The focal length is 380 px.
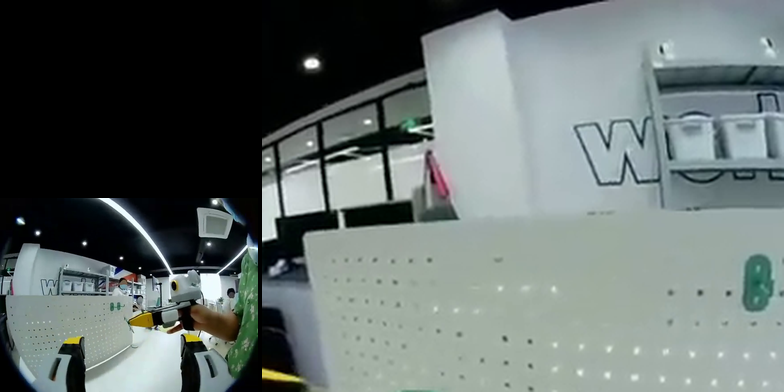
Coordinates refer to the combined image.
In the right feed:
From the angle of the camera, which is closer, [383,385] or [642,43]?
[383,385]

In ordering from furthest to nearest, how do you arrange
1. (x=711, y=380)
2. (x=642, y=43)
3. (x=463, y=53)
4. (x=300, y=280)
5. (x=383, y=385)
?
1. (x=463, y=53)
2. (x=642, y=43)
3. (x=300, y=280)
4. (x=383, y=385)
5. (x=711, y=380)

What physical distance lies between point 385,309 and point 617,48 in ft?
8.844

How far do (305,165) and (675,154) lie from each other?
4.473m

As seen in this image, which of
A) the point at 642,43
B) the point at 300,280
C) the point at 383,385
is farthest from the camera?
the point at 642,43

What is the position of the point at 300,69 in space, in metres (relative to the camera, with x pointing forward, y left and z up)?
(3.674, 2.456, 1.602)

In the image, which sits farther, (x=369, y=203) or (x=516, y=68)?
(x=369, y=203)

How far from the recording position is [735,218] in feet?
0.867

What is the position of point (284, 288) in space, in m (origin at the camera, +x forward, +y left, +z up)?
(2.015, 1.527, -0.572)

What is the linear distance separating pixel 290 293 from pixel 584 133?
90.97 inches

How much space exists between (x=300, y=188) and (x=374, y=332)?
501.5 cm

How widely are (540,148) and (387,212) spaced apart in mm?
1753

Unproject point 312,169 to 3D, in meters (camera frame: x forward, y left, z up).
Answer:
(4.411, 2.730, 0.434)

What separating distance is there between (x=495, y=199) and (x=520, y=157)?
35.8 centimetres

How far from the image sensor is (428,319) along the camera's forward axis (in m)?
0.373

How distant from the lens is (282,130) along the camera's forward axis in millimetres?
4588

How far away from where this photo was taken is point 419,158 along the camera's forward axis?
3742 millimetres

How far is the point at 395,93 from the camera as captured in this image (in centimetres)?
383.1

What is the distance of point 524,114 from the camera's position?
283.5 cm

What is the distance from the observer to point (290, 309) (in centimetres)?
199.2

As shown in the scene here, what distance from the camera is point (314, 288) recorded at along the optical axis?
44.3cm

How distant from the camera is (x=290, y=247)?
243.1 centimetres

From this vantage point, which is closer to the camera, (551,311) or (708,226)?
(708,226)
